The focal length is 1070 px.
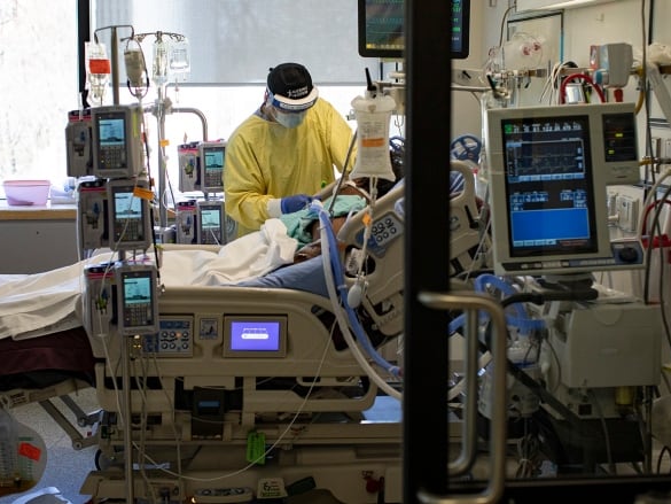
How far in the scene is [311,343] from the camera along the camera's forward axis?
3.29 metres

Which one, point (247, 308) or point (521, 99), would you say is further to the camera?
point (521, 99)

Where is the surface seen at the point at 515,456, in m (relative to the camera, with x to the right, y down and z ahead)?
(0.40, 0.45, 2.38)

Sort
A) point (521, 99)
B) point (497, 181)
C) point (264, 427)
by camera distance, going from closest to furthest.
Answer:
point (497, 181) < point (264, 427) < point (521, 99)

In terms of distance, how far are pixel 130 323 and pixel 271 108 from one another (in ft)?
5.45

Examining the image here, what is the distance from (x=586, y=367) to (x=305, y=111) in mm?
1961

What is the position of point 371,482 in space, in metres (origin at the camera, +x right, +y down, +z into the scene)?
(0.11, 0.74, 3.44)

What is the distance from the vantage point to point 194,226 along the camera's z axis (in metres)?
4.63

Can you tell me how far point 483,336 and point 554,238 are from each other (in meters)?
0.44

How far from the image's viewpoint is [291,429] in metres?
3.41

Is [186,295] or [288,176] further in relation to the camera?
[288,176]

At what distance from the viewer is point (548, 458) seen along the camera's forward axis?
98.5 inches

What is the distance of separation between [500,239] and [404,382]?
121 cm

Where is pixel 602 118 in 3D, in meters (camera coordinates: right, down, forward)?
(0.72, -0.36, 2.93)

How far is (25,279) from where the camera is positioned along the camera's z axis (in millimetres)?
3695

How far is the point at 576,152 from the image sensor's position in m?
2.92

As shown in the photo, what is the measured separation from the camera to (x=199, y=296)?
10.7ft

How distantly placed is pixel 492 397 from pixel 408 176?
1.32 ft

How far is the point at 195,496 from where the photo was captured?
3.39 metres

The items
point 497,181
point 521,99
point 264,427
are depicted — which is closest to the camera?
point 497,181

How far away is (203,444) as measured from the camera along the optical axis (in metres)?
3.49

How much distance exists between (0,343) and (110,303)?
0.41 metres
